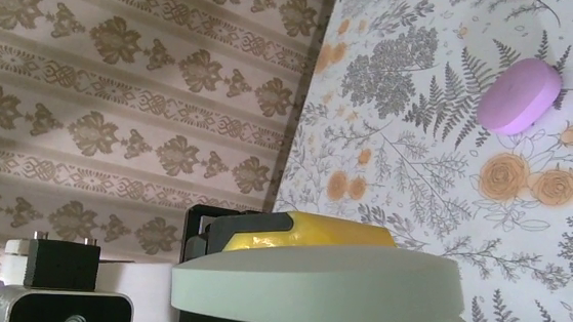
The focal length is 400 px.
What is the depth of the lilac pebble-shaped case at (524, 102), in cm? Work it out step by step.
Physical span ≈ 4.4 cm
Edges: (497, 78), (540, 116)
Span in pixels = √((540 − 497)² + (116 − 78)²) = 57 px
Distance = focal length × physical span / span in pixels = 400 × 4.4 / 57 = 30.9 cm
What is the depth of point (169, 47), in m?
0.620
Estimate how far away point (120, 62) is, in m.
0.599
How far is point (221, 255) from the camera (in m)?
0.083
